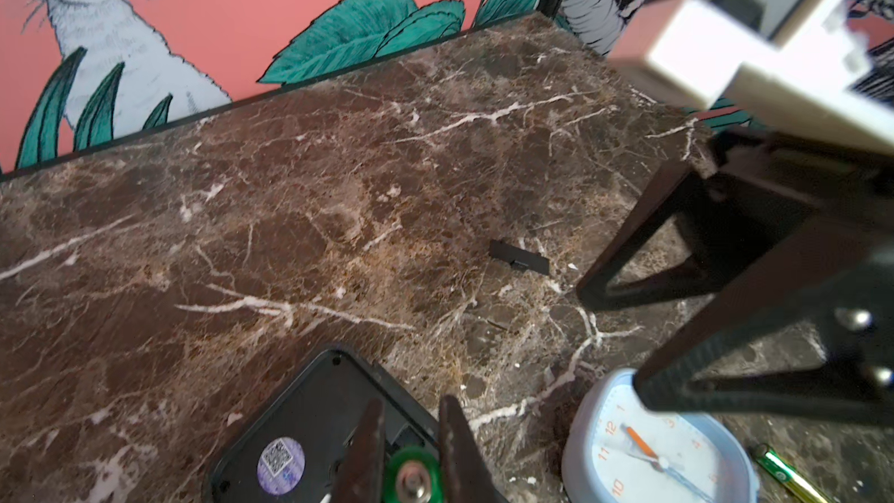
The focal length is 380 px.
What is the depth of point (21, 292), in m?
0.258
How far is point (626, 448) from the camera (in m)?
0.235
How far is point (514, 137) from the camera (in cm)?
44.8
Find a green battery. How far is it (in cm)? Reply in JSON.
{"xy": [767, 458], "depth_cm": 26.7}
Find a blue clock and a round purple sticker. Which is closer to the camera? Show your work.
Blue clock: at (657, 472), depth ~ 22.7 cm
Round purple sticker: at (280, 467), depth ~ 19.6 cm
Comparison: 19.6 < 22.7
Closer: round purple sticker
